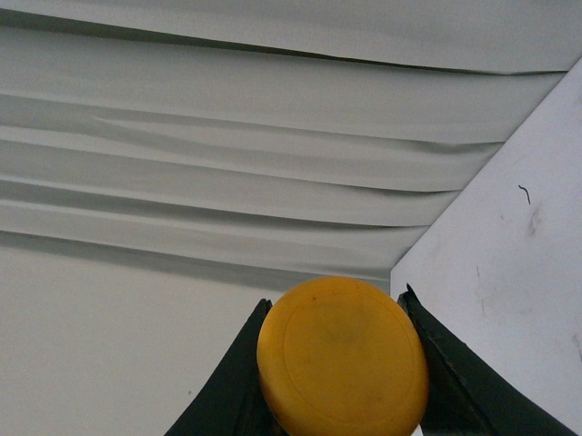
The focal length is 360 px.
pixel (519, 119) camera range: 0.42m
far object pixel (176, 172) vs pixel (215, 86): Pixel (176, 172)
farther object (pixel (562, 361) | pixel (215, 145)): Pixel (215, 145)
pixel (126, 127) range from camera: 0.45m
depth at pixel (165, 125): 0.44m
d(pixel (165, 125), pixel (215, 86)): 0.10m
